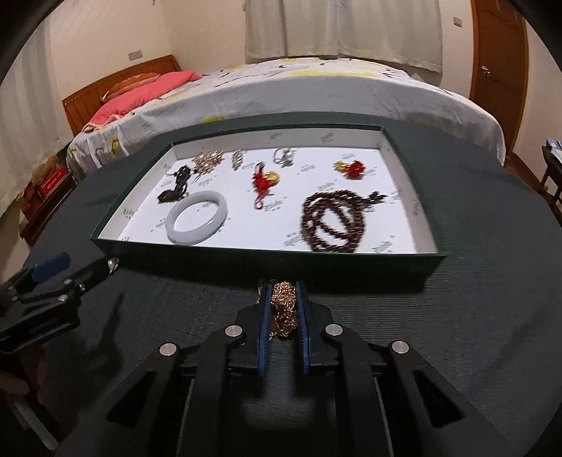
viewer distance to the spot at pixel x=433, y=151 (m) = 0.271
shallower of the spot at pixel x=151, y=105 and the spot at pixel x=256, y=110 = spot at pixel x=256, y=110
depth at the spot at pixel x=319, y=135 (m) = 0.268
distance from the spot at pixel x=151, y=105 to the spot at pixel x=256, y=110 (m) = 0.549
the spot at pixel x=156, y=78 distance to camera (m) = 1.024
